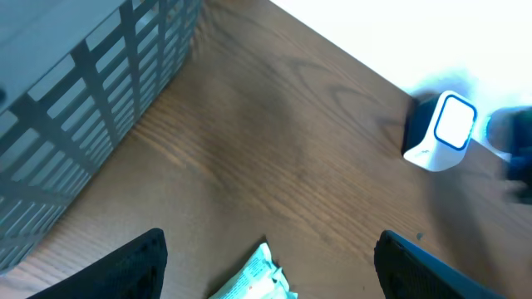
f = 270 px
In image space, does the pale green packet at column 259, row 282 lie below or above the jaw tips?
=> below
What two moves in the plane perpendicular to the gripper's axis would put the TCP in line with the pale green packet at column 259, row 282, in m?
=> left by 0.010, then down by 0.220
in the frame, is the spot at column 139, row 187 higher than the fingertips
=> yes
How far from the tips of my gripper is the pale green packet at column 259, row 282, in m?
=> 0.268
